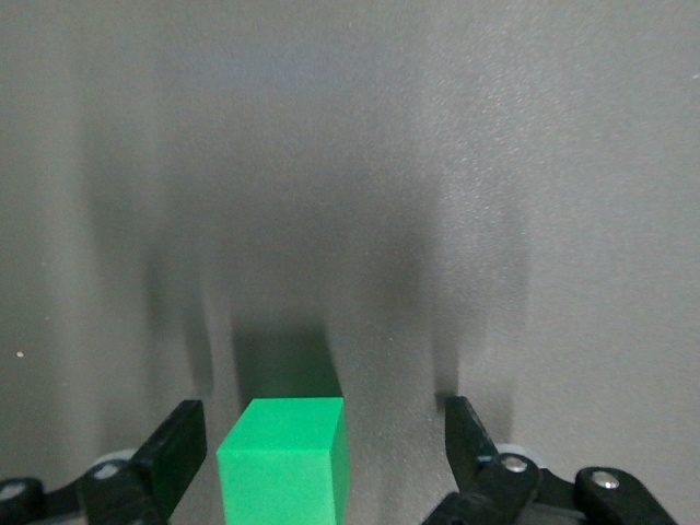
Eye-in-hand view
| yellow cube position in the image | Not found |
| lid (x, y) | Lid not found |
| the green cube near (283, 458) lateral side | Left |
